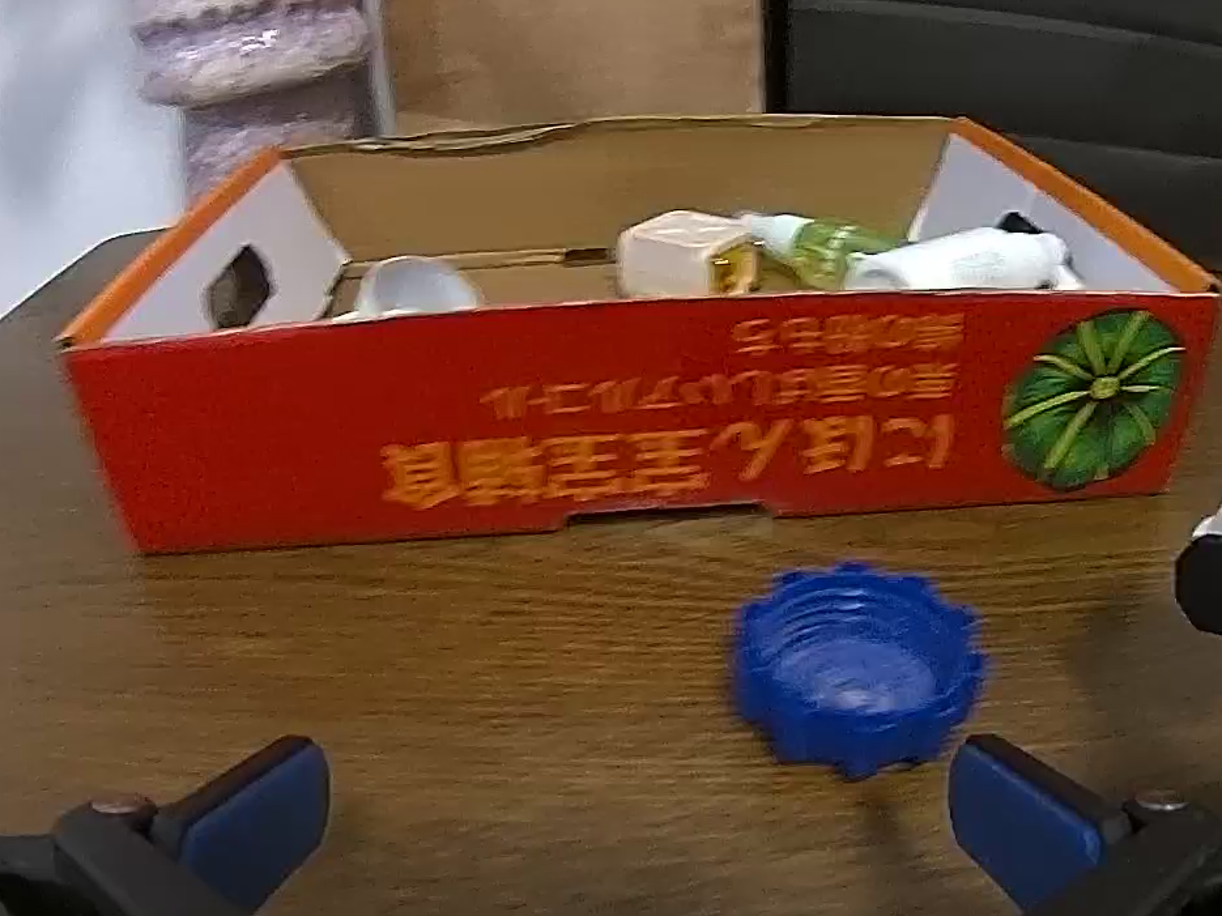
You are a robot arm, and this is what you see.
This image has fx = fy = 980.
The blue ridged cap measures 54 mm across.
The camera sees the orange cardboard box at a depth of 255 mm.
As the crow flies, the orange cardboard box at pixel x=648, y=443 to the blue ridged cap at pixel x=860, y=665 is 83 mm.
